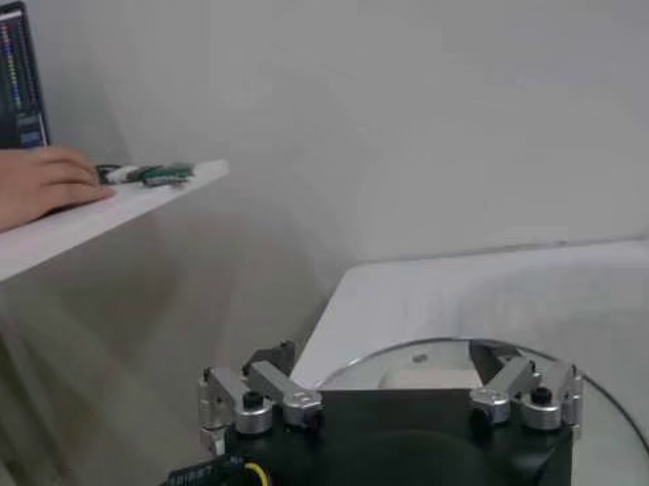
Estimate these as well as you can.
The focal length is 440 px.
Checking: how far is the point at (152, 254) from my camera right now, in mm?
817mm.
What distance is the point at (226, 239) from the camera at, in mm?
761mm.
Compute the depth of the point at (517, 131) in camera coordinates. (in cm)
56.6cm.
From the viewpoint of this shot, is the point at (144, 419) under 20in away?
No.
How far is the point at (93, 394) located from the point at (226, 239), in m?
0.542m.
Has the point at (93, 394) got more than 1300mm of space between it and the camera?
No.
